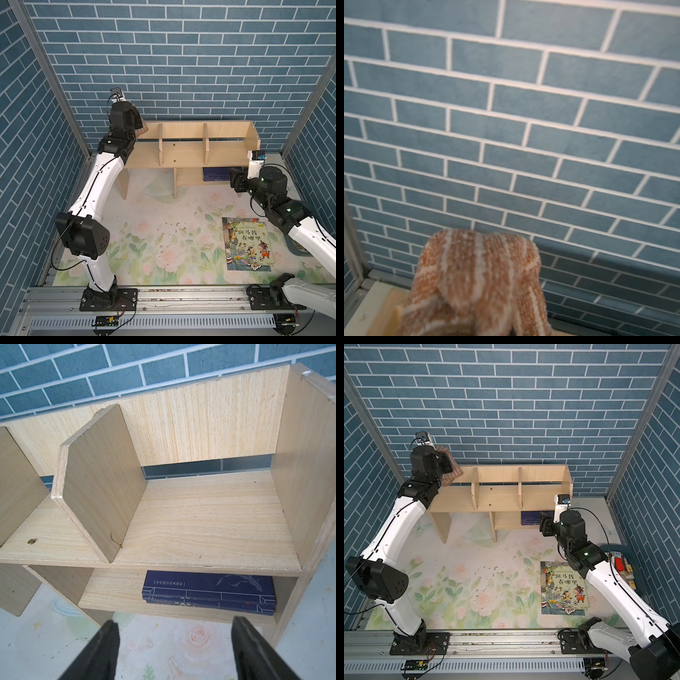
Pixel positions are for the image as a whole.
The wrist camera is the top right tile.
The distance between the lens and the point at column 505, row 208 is 36 centimeters.
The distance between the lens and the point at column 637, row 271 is 40 centimeters.
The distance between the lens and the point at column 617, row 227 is 36 centimeters.
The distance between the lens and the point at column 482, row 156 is 31 centimeters.
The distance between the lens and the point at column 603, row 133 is 29 centimeters.
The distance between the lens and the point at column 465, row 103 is 28 centimeters.
